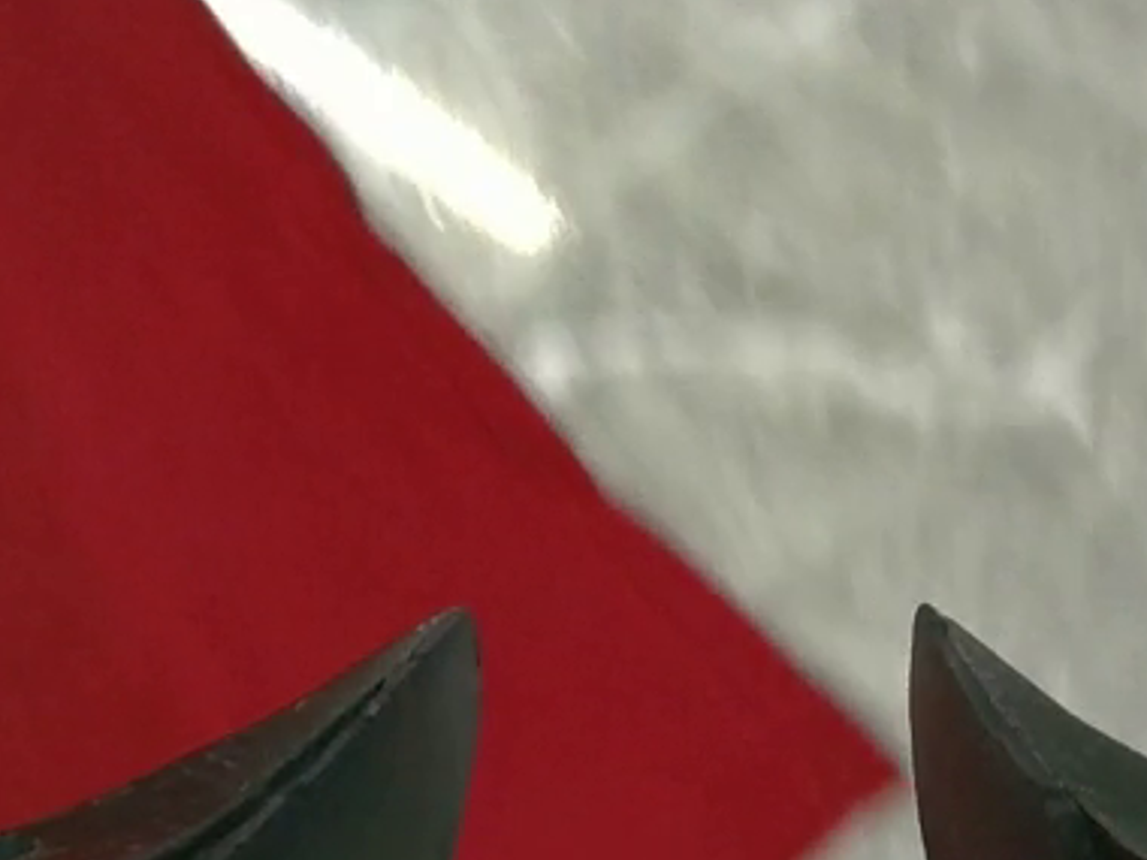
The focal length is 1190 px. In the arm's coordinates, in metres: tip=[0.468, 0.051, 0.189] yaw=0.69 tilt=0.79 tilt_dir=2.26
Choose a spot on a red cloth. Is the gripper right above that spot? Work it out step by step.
Red cloth: pixel (119, 445)
Where the gripper would land: (722, 501)
Offset right in the image ≈ -0.165 m
Offset up in the image ≈ 0.017 m
Image right, in the arm's axes = (cos(yaw), sin(yaw)) = (cos(0.69), sin(0.69)) = (0.771, 0.637)
Image up, in the arm's axes = (-sin(yaw), cos(yaw)) = (-0.637, 0.771)
Move = offset right × image right + offset up × image up = -0.165 × (0.771, 0.637) + 0.017 × (-0.637, 0.771) = (-0.138, -0.092) m
New position = tip + move = (0.468, 0.051) + (-0.138, -0.092) = (0.330, -0.041) m
Distance to move = √((-0.138)² + (-0.092)²) = 0.166 m
Lined up (within 0.02 m)? 0.166 ≥ 0.02, so no
